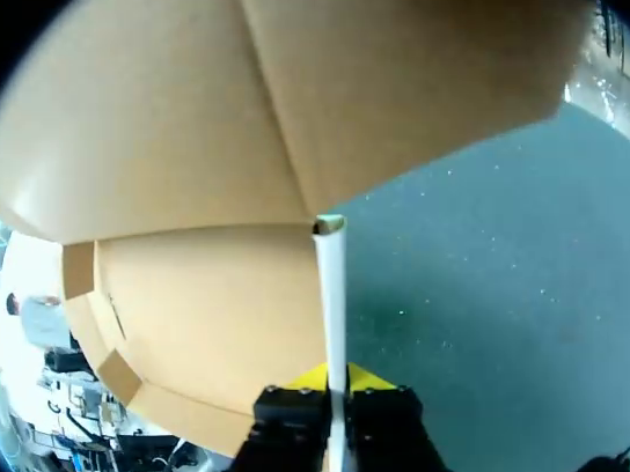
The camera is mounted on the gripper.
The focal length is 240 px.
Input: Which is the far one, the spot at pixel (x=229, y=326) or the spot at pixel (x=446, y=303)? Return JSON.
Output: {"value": "spot at pixel (x=446, y=303)"}
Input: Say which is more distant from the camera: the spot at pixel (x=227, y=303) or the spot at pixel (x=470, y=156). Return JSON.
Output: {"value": "spot at pixel (x=470, y=156)"}
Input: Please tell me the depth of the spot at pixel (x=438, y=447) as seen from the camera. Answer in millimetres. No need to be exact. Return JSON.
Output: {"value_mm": 102}
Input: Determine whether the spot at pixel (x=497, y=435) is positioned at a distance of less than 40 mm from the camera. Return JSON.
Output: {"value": false}
